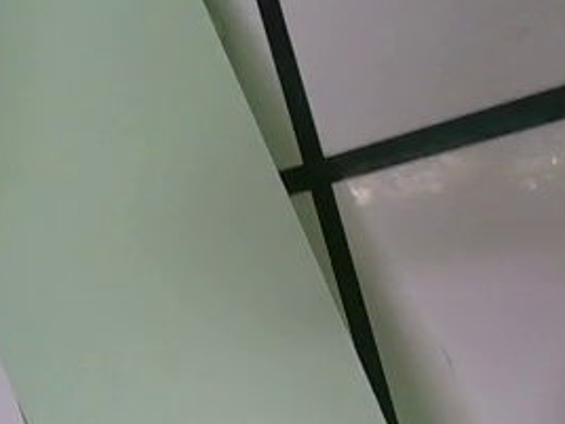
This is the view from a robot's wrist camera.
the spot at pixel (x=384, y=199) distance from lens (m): 0.118
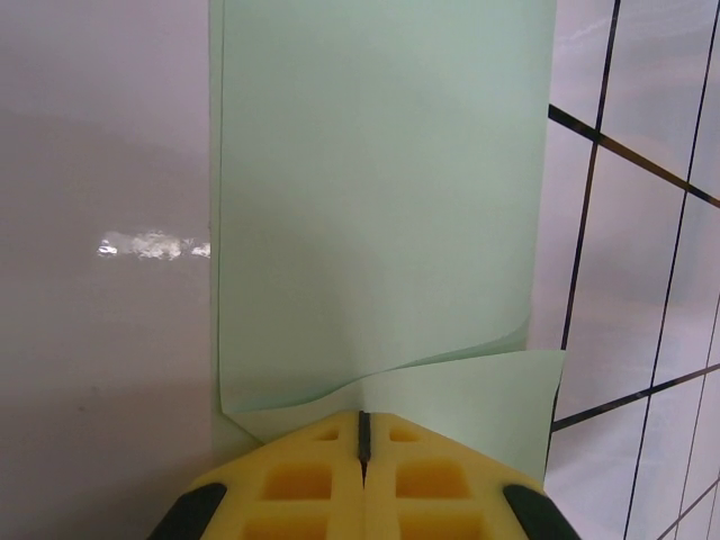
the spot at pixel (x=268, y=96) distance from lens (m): 0.073
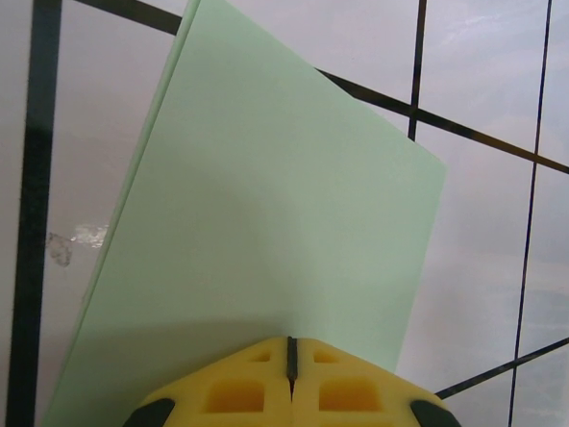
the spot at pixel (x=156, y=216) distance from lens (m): 0.075
